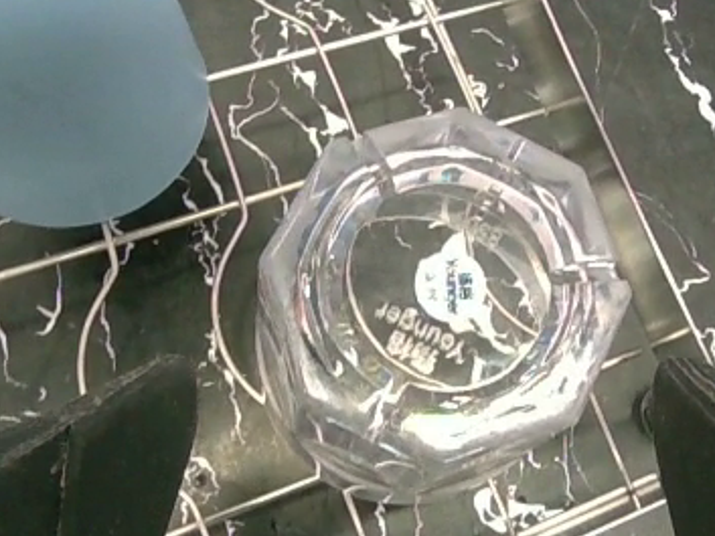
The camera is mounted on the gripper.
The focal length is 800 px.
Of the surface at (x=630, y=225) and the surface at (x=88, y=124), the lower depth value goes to the surface at (x=88, y=124).
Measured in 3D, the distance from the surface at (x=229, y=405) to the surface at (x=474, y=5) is 18 cm.
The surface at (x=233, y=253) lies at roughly 28 cm from the camera.
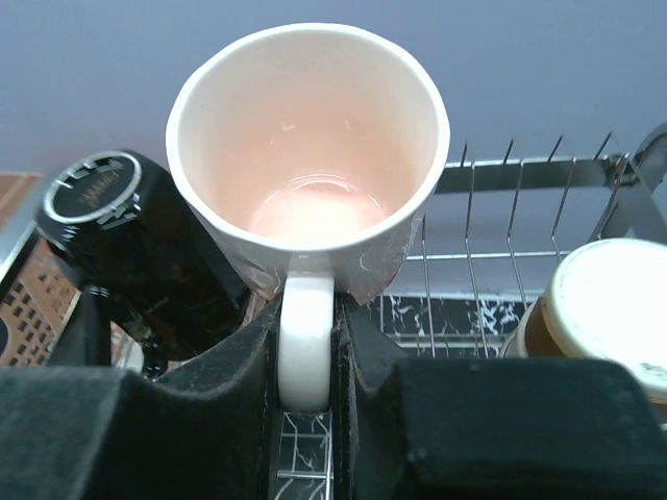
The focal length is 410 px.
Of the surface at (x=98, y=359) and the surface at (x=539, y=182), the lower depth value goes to the surface at (x=98, y=359).
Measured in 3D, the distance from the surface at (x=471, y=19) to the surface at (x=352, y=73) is 27 cm.
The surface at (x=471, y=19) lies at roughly 35 cm from the camera.
